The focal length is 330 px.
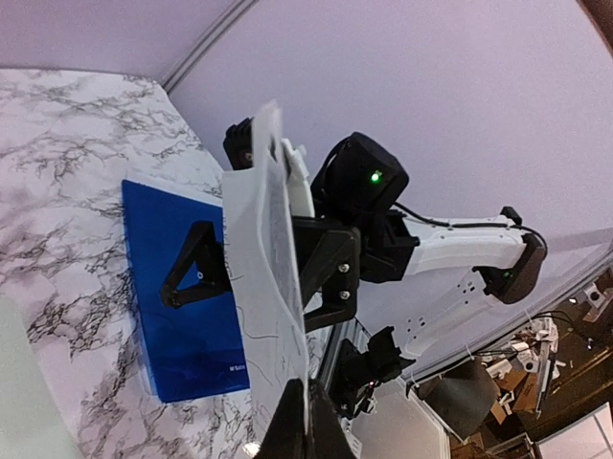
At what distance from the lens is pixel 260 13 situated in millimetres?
649

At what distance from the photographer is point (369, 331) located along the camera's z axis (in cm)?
80.6

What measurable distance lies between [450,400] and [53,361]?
1.026m

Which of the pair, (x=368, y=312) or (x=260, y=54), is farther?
(x=368, y=312)

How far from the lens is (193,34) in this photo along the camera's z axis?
64.3cm

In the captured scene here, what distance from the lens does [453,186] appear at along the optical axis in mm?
650

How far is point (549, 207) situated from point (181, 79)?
93.9cm

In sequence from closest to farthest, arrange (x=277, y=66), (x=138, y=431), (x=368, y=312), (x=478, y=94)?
(x=138, y=431) < (x=478, y=94) < (x=277, y=66) < (x=368, y=312)

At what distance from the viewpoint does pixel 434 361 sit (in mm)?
798

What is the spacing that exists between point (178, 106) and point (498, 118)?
76.2cm

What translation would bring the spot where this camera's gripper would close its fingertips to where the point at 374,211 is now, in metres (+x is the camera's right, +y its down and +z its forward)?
(0.068, -0.065, 0.216)

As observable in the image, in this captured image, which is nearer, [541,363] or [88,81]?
[88,81]

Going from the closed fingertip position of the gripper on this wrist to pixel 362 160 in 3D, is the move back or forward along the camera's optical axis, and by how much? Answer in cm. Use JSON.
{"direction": "forward", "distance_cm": 18.5}

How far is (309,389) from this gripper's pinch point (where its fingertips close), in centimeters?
1.1

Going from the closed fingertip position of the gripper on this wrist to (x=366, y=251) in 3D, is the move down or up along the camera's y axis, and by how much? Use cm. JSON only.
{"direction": "up", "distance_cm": 2.7}

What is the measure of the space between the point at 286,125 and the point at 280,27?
23.6 cm

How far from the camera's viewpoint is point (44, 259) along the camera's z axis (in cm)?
26.7

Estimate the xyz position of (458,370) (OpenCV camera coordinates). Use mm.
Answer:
(489, 462, 885)

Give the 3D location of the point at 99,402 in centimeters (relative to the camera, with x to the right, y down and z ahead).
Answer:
(-19.2, 16.6, 23.3)

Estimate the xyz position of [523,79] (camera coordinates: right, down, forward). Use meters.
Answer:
(0.467, -0.309, 0.539)

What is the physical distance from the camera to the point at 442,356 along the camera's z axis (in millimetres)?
786

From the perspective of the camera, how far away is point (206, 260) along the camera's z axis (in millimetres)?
259

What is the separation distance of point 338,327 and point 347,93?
1.684 feet

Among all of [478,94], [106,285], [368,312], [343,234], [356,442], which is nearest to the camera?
[343,234]

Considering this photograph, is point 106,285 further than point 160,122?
No

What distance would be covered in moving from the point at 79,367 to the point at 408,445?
0.725 meters

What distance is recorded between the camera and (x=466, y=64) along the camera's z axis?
570 mm
